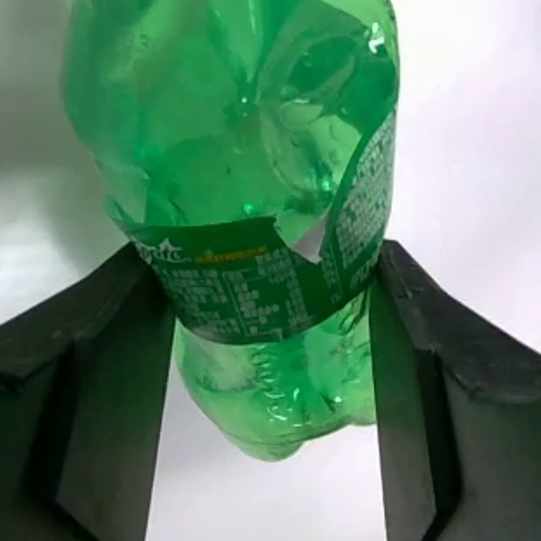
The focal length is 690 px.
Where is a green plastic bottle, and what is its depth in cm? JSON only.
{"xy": [233, 98], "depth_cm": 10.5}
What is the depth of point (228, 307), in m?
0.126
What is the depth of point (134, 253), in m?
0.127
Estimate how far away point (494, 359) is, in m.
0.080
